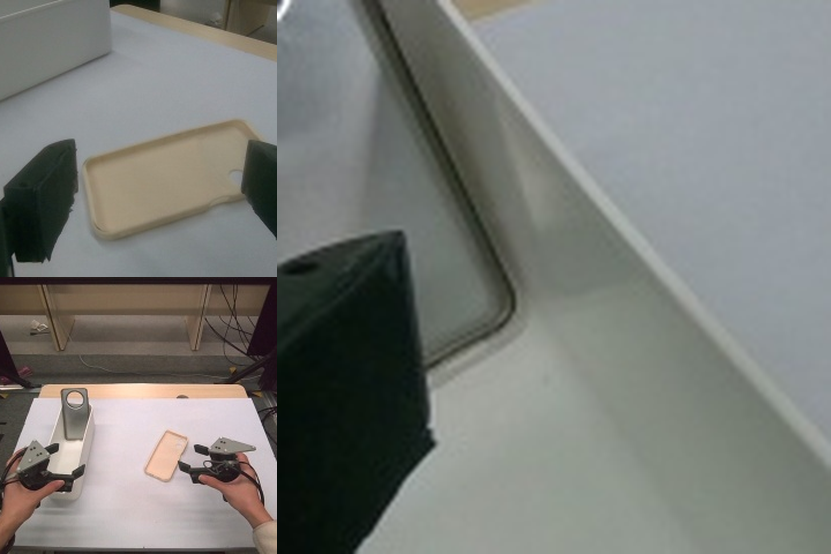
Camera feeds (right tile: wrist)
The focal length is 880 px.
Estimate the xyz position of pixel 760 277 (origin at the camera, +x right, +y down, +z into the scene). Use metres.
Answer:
(0.067, 0.000, 0.282)

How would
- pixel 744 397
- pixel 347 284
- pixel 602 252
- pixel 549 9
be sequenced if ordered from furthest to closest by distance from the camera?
1. pixel 549 9
2. pixel 602 252
3. pixel 744 397
4. pixel 347 284

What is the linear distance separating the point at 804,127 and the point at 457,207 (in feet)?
0.47

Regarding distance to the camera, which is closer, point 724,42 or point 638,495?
point 638,495

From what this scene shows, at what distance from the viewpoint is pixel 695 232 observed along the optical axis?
0.990ft

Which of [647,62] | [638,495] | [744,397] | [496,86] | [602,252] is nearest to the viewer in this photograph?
[744,397]

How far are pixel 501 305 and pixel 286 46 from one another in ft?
0.31

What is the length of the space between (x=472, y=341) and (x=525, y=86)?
0.462 feet

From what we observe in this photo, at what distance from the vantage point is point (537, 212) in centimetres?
22.3

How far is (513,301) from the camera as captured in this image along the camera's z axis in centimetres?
28.1

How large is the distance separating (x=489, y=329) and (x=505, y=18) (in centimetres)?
19.7

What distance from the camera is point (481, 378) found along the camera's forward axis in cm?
27.1

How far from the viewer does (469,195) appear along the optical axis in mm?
279

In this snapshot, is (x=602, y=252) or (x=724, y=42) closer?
(x=602, y=252)

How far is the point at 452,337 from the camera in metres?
0.28

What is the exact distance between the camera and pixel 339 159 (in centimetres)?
26.4

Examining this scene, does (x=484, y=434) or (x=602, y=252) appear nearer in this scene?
(x=602, y=252)

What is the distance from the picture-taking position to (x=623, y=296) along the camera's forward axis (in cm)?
18.5

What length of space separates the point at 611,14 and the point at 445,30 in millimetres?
189

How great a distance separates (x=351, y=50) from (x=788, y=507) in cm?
18.1

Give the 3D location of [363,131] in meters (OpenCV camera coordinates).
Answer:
(-0.052, -0.042, 0.265)

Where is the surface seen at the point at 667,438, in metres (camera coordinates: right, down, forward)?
(0.026, 0.036, 0.200)

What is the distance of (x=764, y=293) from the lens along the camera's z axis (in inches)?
10.89
